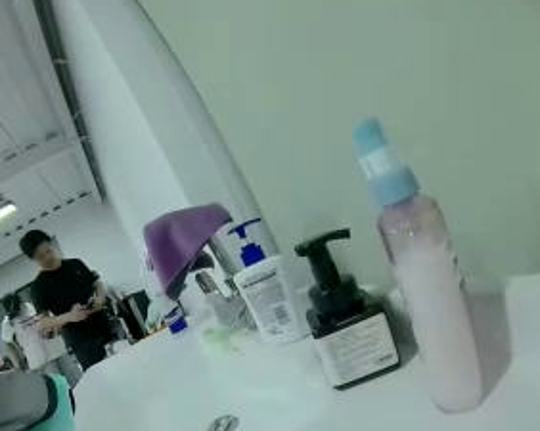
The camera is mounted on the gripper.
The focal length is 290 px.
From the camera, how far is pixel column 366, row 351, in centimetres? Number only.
24.5
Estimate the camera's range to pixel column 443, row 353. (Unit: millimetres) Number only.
169
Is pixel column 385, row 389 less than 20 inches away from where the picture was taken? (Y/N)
Y
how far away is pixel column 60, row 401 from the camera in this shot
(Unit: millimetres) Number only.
91
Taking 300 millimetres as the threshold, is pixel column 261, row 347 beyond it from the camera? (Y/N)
Y
